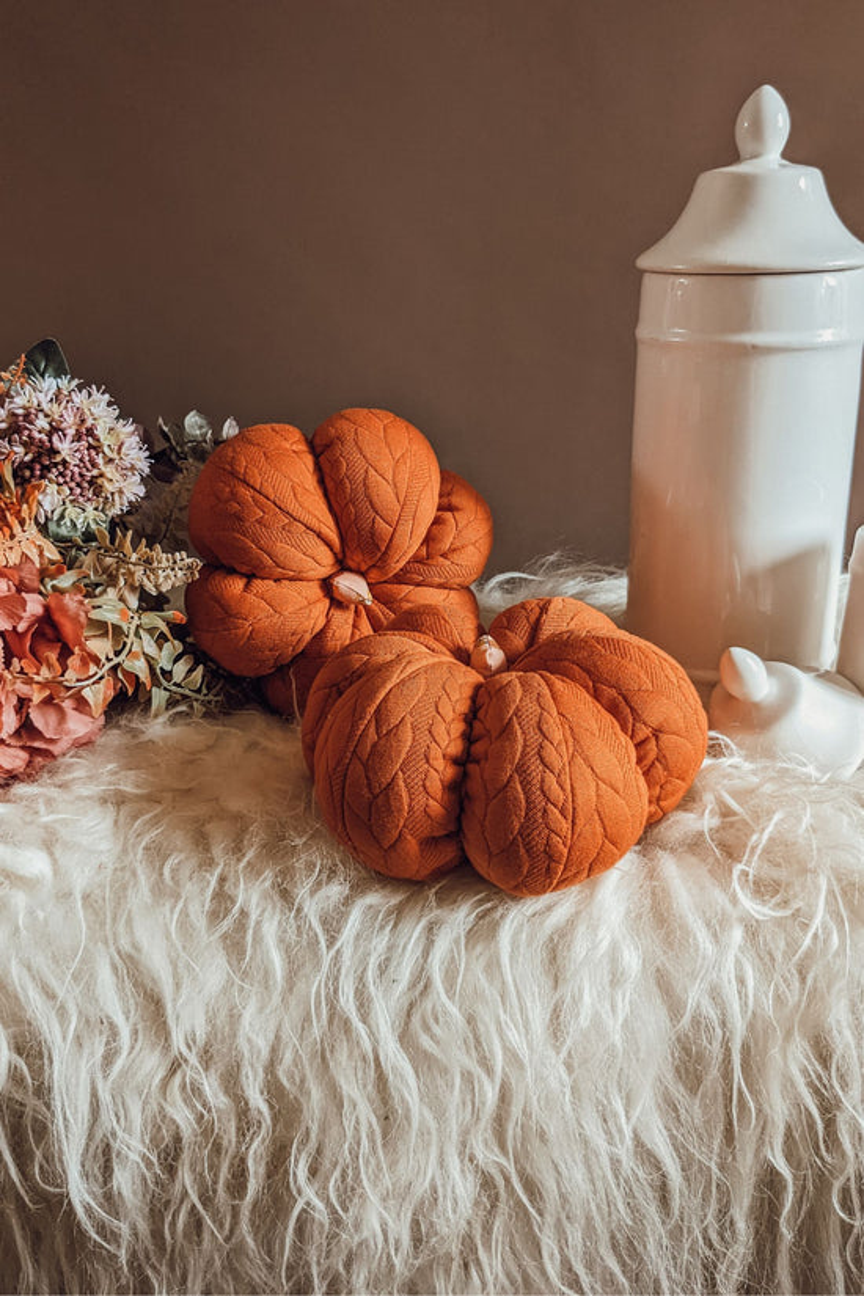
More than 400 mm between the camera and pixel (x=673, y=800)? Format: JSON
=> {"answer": true}
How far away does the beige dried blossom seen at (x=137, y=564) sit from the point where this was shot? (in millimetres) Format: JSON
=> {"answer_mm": 890}
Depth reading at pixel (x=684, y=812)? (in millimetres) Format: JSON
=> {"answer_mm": 809}
